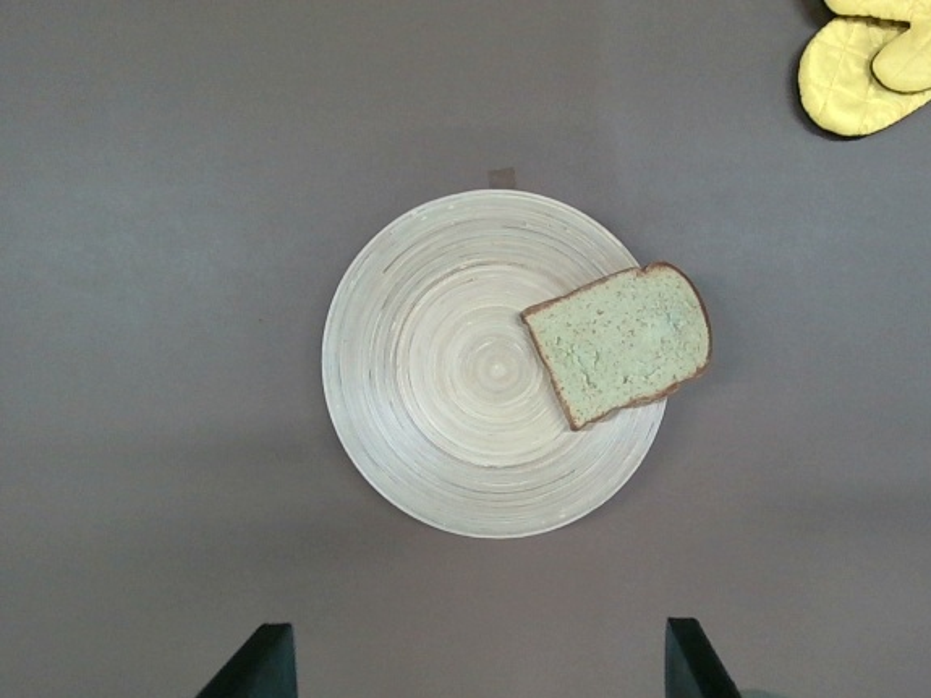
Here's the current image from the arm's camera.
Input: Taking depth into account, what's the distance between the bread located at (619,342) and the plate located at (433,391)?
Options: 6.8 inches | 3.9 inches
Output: 6.8 inches
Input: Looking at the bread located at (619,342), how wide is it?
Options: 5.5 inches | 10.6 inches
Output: 5.5 inches
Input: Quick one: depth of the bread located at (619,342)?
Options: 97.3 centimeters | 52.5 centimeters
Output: 52.5 centimeters
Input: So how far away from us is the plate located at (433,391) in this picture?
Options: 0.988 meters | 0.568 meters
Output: 0.568 meters
